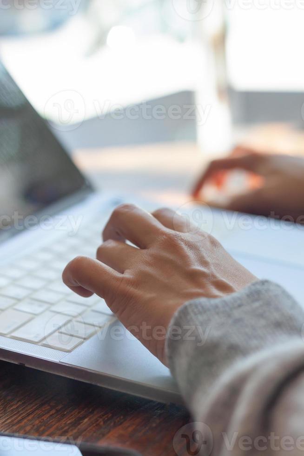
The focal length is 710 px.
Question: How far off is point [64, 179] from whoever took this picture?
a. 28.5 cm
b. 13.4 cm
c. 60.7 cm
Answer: c

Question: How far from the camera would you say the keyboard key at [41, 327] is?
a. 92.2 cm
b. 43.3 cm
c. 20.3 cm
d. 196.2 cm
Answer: b

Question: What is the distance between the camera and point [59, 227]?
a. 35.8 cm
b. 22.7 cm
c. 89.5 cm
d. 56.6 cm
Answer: d

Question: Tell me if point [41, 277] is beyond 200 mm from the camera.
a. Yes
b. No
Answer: a

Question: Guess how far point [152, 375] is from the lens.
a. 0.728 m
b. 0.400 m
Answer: b

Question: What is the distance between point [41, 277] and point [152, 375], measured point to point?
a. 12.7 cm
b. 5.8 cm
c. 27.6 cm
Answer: a

